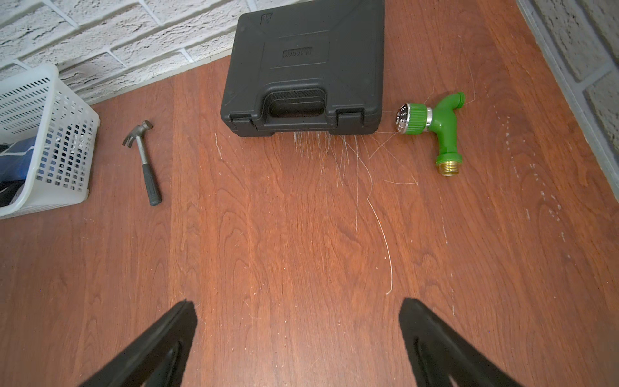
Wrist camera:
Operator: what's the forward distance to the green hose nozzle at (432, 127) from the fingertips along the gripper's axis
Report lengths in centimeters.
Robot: Still 23.7cm.
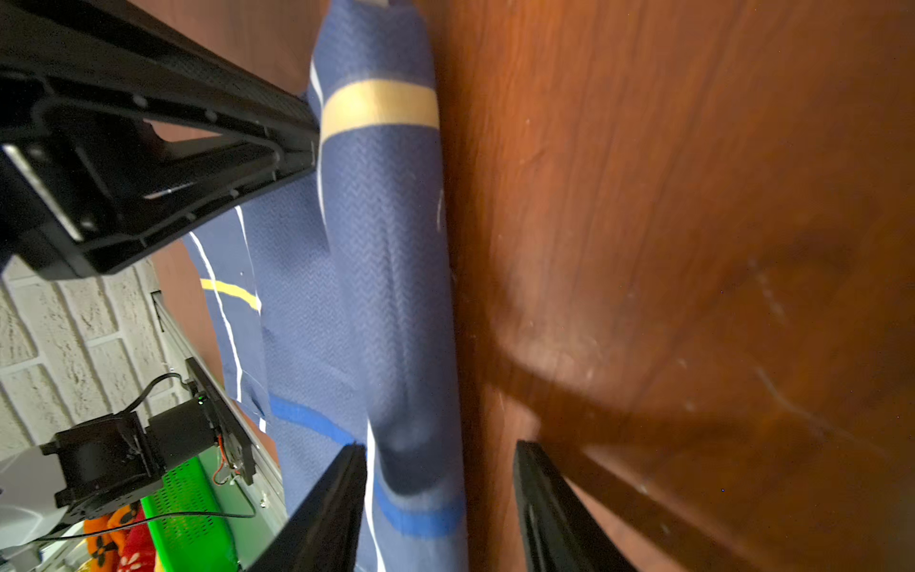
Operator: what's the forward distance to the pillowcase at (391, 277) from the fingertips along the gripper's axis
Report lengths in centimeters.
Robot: Still 0.9cm.
